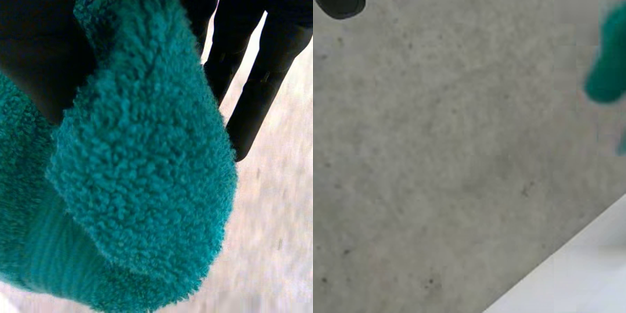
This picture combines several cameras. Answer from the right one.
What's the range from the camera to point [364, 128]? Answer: Approx. 71.0 cm
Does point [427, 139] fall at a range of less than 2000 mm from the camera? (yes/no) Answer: Yes
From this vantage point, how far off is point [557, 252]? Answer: Approx. 82.4 cm
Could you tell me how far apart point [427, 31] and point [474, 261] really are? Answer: Approx. 32.9 cm
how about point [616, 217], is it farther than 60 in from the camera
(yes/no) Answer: No
